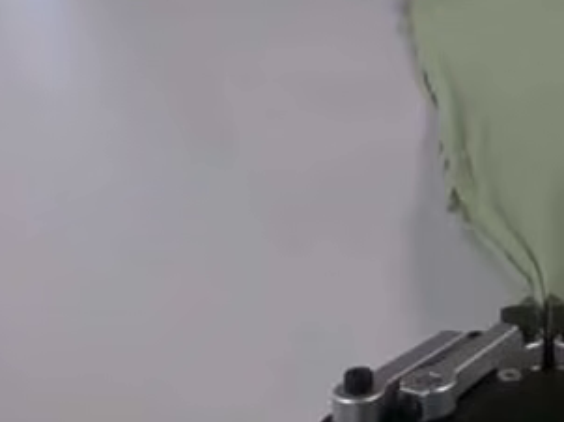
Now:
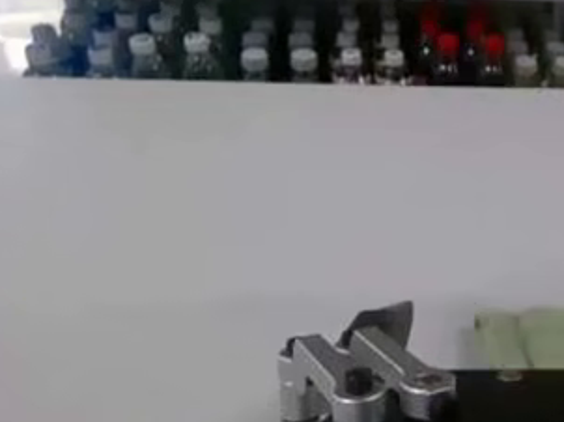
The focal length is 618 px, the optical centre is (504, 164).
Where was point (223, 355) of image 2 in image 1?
[187, 93]
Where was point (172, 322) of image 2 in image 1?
[158, 79]
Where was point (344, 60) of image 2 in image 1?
hidden
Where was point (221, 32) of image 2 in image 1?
out of view
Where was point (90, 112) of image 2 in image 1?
out of view
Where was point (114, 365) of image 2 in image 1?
[121, 94]
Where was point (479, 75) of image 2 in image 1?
hidden
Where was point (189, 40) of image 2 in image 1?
out of view
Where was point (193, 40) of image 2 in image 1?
out of view
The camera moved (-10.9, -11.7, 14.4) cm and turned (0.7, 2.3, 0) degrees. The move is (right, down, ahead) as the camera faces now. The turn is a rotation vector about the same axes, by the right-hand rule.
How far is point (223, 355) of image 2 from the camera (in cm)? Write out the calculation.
In image 1: (187, 93)
Lens distortion: small
Without the rotation = (187, 93) rotated by (-0.7, -2.3, 0) degrees = (155, 99)
Shift in y = 99 - 355 = -256 px
Pixels from centre = 99 - 164 = -65 px
Depth = (focal length · move down - pixels from centre · move ahead) / shift = (618 · (-11.7) - (-65) · 14.4) / (-256) = (-7230.6 - (-936)) / (-256) = -6294.6 / (-256) = 24.6 cm
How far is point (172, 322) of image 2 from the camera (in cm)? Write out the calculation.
In image 1: (158, 79)
Lens distortion: small
Without the rotation = (158, 79) rotated by (-0.7, -2.3, 0) degrees = (125, 85)
Shift in y = 85 - 322 = -237 px
Pixels from centre = 85 - 164 = -79 px
Depth = (focal length · move down - pixels from centre · move ahead) / shift = (618 · (-11.7) - (-79) · 14.4) / (-237) = (-7230.6 - (-1137.6)) / (-237) = -6093 / (-237) = 25.7 cm
